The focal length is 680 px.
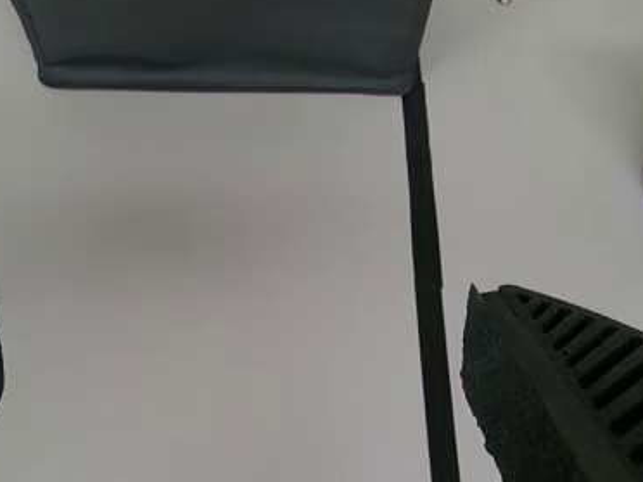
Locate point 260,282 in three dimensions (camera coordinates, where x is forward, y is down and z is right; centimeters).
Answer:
(46.8, 2.9, -4.3)

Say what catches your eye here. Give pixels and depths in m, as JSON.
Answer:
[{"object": "black strip", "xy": [427, 265], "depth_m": 0.483}]

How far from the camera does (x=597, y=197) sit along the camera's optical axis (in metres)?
0.52

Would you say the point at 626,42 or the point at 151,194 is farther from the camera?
the point at 626,42

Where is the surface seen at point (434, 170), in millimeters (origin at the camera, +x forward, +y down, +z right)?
(520, -53, 85)

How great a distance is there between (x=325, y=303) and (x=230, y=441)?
11.2 centimetres

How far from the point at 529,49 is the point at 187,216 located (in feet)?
1.05

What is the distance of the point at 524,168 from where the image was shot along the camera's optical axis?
20.75 inches

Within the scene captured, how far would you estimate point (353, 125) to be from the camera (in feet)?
1.75

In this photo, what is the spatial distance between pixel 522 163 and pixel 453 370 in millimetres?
178

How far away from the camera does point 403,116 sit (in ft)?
1.78

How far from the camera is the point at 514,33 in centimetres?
59.0

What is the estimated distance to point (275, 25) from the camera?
491 millimetres

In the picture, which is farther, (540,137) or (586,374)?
(540,137)

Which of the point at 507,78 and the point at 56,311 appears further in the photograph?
the point at 507,78

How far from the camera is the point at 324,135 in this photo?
0.53 m

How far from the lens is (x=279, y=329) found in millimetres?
454

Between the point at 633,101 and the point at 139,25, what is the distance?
39.3 cm
